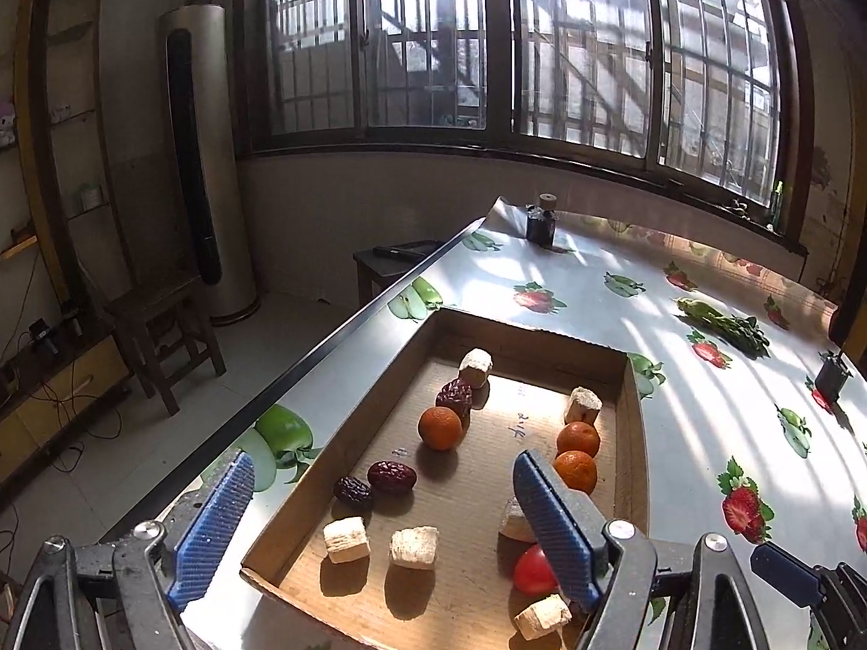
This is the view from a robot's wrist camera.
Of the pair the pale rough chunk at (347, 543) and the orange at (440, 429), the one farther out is the orange.
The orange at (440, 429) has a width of 1.2 in.
